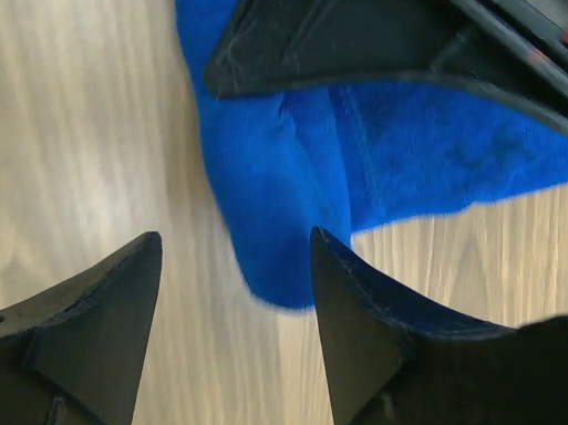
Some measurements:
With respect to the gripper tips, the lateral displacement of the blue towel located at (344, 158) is 5 centimeters right.
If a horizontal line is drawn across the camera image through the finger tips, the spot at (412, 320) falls below it.
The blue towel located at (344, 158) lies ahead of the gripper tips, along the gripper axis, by 6 centimeters.
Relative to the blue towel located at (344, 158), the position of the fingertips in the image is lower.
